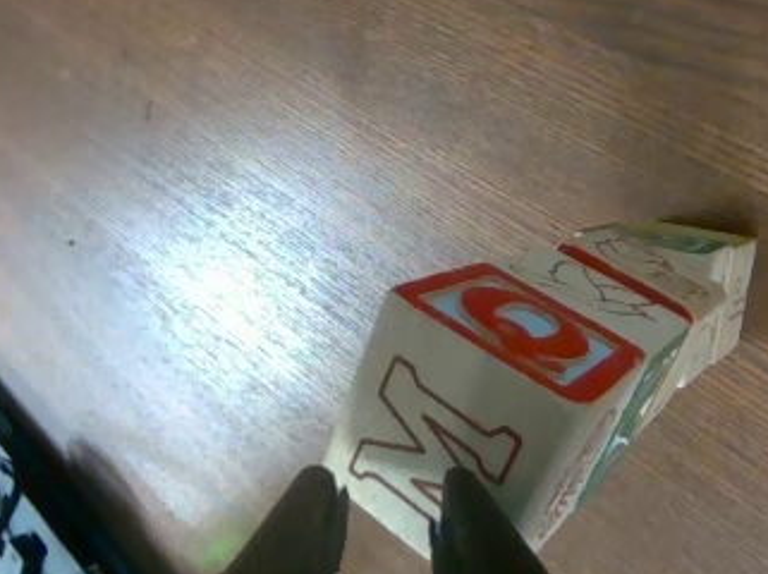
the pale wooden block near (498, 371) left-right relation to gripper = Right
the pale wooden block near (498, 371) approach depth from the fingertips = 0.013 m
